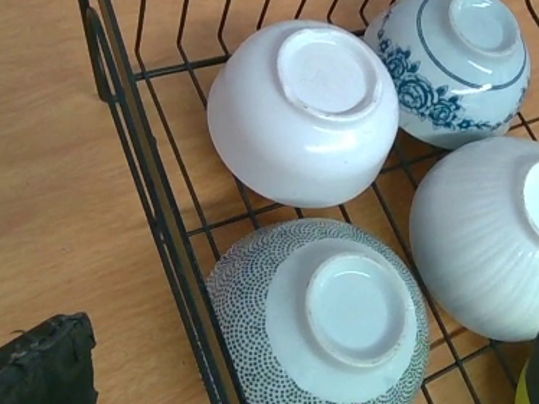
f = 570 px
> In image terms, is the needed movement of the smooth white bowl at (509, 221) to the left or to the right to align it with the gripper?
left
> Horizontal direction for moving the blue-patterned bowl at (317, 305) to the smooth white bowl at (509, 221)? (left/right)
right
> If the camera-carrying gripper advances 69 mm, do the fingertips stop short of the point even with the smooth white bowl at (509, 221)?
yes
